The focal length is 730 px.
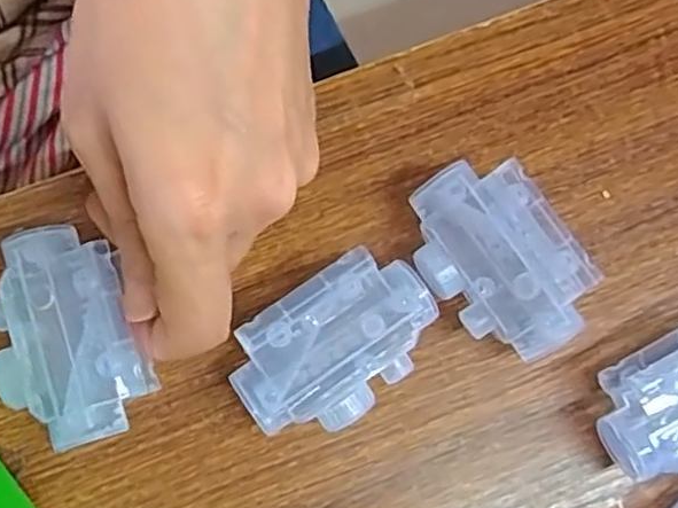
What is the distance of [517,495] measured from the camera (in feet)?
0.835

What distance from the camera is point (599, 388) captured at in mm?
264

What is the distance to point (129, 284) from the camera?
0.217m

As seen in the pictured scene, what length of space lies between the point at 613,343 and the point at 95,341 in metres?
0.181

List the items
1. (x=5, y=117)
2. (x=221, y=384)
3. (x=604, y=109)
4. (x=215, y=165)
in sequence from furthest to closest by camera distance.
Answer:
1. (x=5, y=117)
2. (x=604, y=109)
3. (x=221, y=384)
4. (x=215, y=165)

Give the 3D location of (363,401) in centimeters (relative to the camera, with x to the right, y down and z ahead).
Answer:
(0.8, 4.9, 23.8)

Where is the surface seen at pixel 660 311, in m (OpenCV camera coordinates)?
(0.118, 0.021, 0.271)

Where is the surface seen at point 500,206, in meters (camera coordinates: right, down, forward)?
(0.054, -0.015, 0.246)

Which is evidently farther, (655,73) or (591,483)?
(655,73)

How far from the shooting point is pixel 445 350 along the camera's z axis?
262mm

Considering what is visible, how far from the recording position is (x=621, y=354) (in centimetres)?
26.5

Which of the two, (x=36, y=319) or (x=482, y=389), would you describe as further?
(x=482, y=389)

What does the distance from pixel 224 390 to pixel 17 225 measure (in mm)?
94

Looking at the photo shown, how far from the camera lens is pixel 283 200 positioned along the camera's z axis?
0.197 m

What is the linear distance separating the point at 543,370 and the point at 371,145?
10.4 centimetres

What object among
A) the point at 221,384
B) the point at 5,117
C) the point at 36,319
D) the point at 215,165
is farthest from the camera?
the point at 5,117

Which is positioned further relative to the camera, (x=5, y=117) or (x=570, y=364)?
(x=5, y=117)

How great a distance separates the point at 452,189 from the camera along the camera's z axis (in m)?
0.246

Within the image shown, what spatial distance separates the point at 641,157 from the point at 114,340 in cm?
20.4

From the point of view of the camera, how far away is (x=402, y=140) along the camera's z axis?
274 mm

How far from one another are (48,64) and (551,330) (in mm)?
271

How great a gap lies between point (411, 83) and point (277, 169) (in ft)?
0.339

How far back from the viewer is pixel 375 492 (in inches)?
9.85
